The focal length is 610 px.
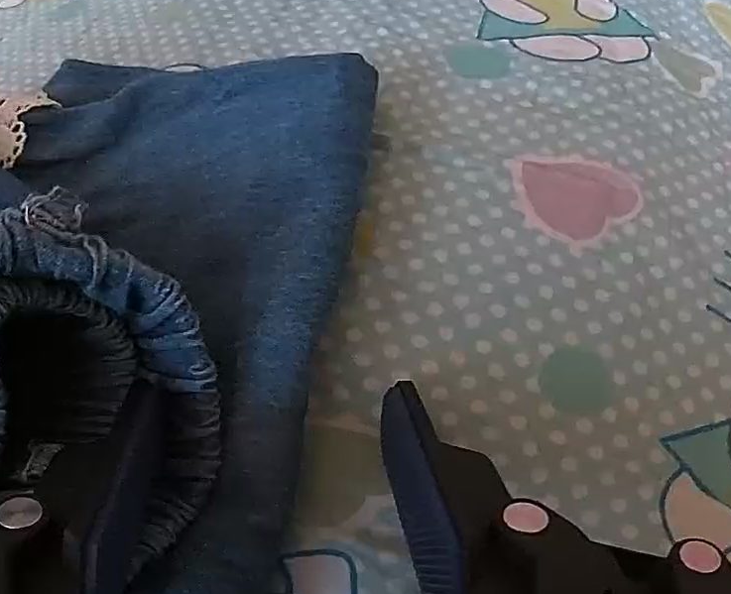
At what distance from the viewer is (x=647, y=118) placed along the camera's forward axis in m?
0.172

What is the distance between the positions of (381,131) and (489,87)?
40 mm

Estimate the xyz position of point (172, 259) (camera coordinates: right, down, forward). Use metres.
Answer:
(-0.044, -0.008, 0.134)

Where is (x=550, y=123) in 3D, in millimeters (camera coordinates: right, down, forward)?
(57, -51, 173)

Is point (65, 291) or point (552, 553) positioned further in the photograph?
point (65, 291)

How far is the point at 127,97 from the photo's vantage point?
6.43 inches

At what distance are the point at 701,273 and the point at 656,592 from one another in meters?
0.096

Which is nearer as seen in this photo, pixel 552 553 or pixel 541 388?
pixel 552 553

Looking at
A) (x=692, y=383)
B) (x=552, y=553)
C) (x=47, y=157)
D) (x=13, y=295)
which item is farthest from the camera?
(x=47, y=157)

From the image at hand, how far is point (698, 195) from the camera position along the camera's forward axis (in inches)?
6.11

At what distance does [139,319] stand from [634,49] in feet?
0.614

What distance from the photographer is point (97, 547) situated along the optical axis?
0.068 meters

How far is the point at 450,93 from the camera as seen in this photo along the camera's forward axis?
184 millimetres

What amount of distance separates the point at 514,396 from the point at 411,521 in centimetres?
4.3

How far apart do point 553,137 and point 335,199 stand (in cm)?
7.3

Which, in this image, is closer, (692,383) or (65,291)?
(65,291)

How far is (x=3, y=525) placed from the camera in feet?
0.218

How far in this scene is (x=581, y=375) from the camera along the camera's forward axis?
0.432ft

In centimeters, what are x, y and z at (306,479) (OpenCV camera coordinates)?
(-1.1, 3.8, 12.2)

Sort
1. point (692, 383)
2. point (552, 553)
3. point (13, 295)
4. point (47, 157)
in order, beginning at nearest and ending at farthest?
1. point (552, 553)
2. point (13, 295)
3. point (692, 383)
4. point (47, 157)

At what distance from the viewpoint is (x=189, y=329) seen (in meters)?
0.106

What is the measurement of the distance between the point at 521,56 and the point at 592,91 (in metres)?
0.028

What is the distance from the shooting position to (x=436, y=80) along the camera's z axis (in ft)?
0.614
